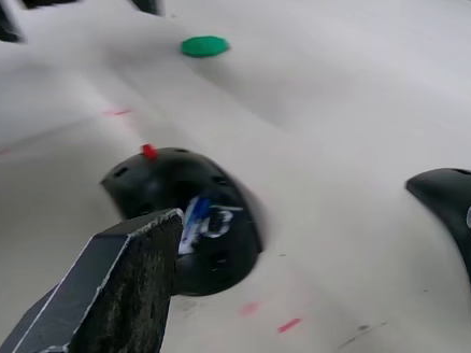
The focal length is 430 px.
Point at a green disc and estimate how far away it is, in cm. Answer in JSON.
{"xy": [203, 45], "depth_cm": 43.6}
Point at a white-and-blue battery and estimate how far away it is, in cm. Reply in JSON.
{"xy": [194, 221], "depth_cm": 20.0}
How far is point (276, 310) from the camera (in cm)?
18.9
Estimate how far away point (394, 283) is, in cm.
20.0
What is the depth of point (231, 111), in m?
0.334
